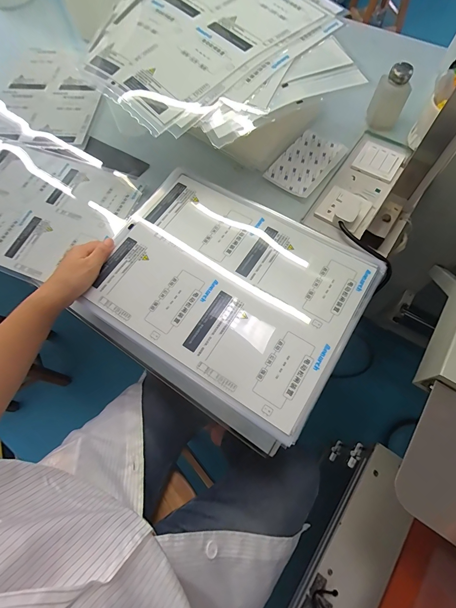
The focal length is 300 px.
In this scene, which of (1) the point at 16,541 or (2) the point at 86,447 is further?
(2) the point at 86,447

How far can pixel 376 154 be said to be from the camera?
0.65 meters

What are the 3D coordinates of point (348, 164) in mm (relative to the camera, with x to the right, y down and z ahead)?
(260, -300, 646)

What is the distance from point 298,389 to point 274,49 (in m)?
0.55

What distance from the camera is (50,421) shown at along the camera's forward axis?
1.38 metres

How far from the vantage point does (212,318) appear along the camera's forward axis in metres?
0.43

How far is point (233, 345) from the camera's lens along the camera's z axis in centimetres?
41.3

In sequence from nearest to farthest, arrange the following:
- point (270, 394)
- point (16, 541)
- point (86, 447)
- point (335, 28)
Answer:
point (16, 541) → point (270, 394) → point (86, 447) → point (335, 28)

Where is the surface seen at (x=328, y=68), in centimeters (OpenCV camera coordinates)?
(16.3, -38.2, 48.7)

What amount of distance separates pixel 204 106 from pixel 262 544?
0.68 metres

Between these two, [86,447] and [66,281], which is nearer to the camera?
[66,281]

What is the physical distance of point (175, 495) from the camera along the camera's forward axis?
0.58m

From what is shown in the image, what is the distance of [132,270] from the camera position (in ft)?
1.53

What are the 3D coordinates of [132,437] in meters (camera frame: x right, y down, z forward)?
(-0.153, 0.214, 0.482)

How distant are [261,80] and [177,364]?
45.8 centimetres

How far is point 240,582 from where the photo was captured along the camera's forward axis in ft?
1.38

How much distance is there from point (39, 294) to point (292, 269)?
36.2cm

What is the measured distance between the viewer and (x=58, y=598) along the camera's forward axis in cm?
19.1

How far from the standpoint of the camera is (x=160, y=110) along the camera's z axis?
46.4 cm

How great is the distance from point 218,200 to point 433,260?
66.3cm

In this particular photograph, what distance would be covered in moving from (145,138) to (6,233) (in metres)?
0.69

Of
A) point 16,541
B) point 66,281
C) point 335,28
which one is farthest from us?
point 335,28

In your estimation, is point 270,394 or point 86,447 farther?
point 86,447
